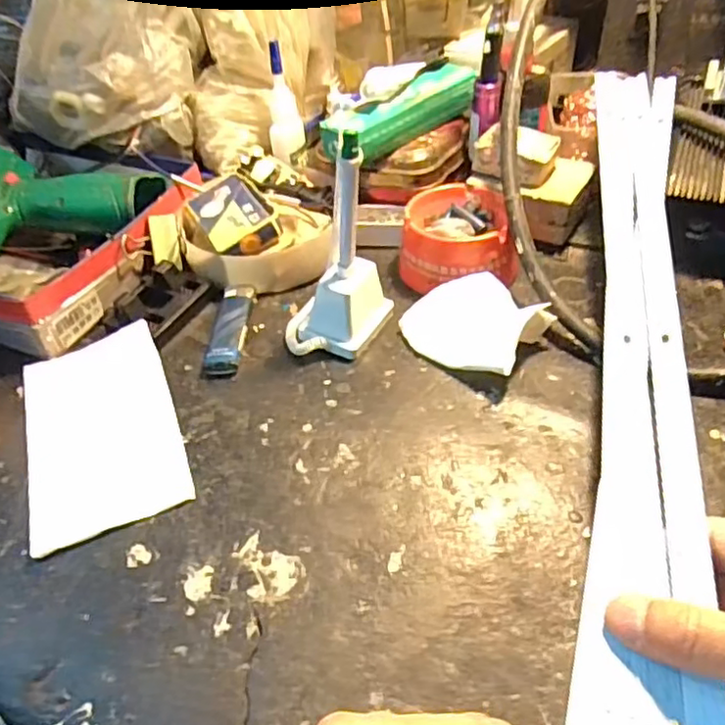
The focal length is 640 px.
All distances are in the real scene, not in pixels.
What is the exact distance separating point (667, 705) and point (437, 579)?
0.354 feet

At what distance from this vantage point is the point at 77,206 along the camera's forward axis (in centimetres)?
46.1

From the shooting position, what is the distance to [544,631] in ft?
0.94

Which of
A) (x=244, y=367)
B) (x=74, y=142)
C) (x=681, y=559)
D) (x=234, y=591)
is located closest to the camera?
(x=681, y=559)

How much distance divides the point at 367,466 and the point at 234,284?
0.18 meters

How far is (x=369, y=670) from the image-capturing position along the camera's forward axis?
27.6cm

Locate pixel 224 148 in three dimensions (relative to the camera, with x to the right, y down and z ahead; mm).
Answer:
(-116, -181, 539)

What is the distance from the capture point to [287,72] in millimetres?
538

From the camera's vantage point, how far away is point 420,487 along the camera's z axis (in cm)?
34.0

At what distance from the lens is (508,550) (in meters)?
0.31

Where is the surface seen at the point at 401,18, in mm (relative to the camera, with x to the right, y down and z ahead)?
(35, -308, 572)

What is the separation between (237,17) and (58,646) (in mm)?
456

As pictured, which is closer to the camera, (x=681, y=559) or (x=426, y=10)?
(x=681, y=559)

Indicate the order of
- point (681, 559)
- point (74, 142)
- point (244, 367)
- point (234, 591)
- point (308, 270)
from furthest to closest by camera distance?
point (74, 142)
point (308, 270)
point (244, 367)
point (234, 591)
point (681, 559)

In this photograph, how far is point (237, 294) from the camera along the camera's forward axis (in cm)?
45.9

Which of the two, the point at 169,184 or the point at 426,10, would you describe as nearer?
the point at 169,184

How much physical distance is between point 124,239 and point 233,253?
80mm

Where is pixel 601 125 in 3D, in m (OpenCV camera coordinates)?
(0.179, -0.178, 0.479)

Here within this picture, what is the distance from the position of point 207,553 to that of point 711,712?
22.3 centimetres

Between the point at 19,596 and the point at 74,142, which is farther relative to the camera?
the point at 74,142

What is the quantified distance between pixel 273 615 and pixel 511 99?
0.36 metres

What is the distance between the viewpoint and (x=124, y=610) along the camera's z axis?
30.2 centimetres

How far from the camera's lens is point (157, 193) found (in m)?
0.49
